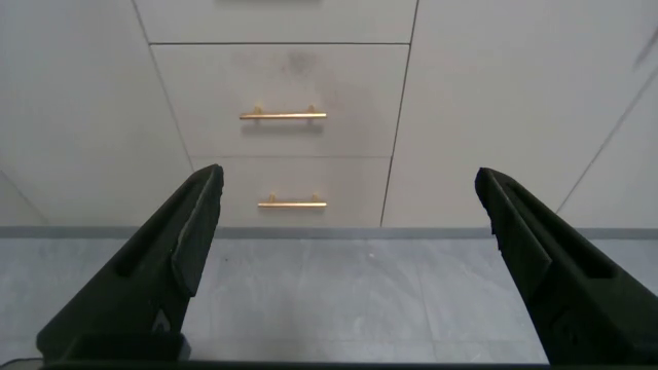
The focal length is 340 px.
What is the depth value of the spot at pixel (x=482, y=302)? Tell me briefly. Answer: Looks like 0.800 meters.
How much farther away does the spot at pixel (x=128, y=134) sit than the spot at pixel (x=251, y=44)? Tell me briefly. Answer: About 0.120 meters further away.
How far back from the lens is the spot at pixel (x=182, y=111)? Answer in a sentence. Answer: The depth is 0.637 meters.
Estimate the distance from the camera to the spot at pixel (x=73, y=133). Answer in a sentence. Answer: It's 0.673 meters away.
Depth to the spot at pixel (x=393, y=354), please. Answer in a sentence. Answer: That's 0.730 meters.
